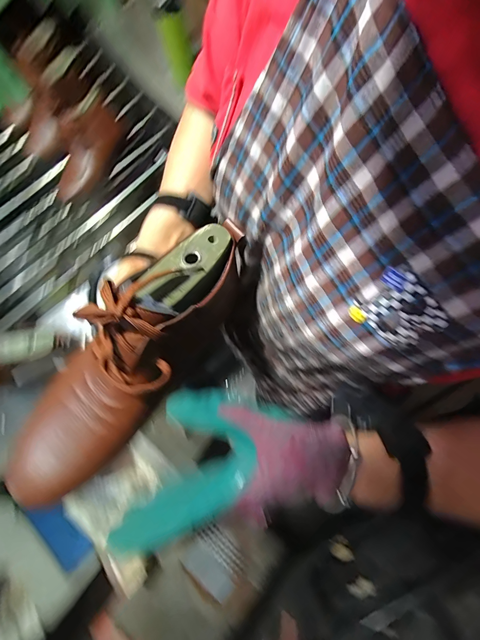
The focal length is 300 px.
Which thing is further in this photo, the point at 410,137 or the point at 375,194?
the point at 375,194

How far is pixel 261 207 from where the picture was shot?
262 millimetres

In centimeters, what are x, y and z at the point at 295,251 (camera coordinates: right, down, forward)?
(4.5, -5.5, 23.8)

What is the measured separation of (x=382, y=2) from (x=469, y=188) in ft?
0.331

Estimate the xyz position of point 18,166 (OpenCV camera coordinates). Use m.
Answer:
(-0.618, -0.428, 0.832)

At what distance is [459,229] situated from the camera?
0.501 ft

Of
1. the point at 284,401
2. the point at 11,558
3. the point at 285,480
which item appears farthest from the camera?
the point at 11,558

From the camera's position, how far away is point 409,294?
0.180m

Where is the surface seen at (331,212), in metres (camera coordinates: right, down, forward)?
(0.061, -0.071, 0.199)

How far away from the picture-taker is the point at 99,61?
87.2 centimetres

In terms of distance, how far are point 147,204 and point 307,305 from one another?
0.710 metres

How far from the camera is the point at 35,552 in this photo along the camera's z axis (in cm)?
70.3

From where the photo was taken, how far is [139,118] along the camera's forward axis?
2.815 ft

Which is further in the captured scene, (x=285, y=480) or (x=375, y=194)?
(x=285, y=480)

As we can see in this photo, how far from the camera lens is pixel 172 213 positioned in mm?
358

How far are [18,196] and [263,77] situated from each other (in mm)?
867

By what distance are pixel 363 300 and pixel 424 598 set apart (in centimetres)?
58.2

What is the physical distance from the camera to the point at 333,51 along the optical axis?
17.1 cm

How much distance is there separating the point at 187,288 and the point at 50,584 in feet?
2.875

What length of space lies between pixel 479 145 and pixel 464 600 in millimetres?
686

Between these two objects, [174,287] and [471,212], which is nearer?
[471,212]

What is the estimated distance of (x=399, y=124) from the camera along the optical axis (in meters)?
0.157

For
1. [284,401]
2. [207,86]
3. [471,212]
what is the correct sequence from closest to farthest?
[471,212] → [207,86] → [284,401]
